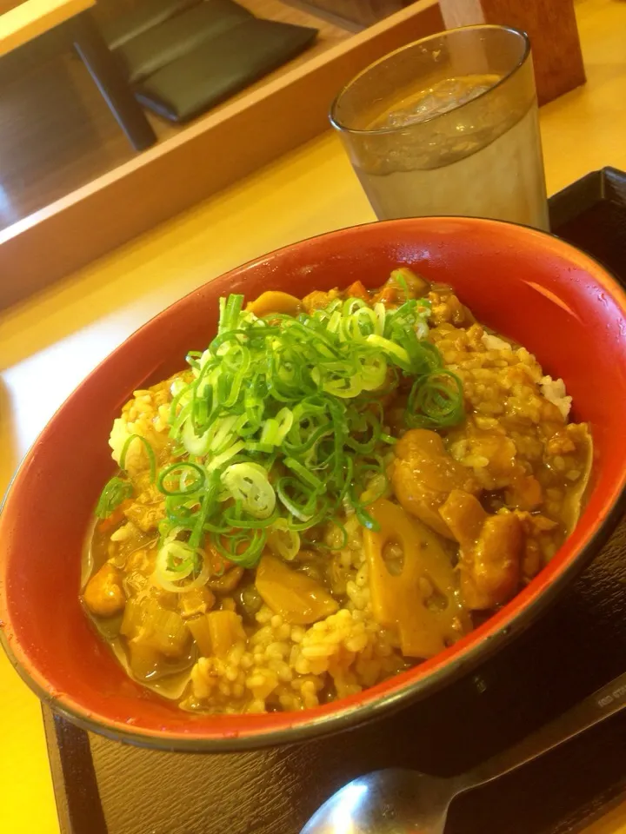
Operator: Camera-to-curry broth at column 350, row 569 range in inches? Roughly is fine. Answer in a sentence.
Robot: In camera coordinates, the curry broth at column 350, row 569 has a depth of 12 inches.
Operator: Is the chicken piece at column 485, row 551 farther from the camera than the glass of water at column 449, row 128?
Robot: no
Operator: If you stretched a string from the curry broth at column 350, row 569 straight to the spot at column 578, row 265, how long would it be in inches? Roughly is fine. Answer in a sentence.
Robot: A straight line from the curry broth at column 350, row 569 to the spot at column 578, row 265 would be 4 inches long.
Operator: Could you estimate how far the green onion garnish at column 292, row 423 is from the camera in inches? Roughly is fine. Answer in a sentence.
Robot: Measured from the camera, the green onion garnish at column 292, row 423 is 13 inches away.
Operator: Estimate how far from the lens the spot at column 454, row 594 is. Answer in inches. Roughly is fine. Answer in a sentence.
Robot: Along the camera's viewing axis, the spot at column 454, row 594 is 12 inches out.
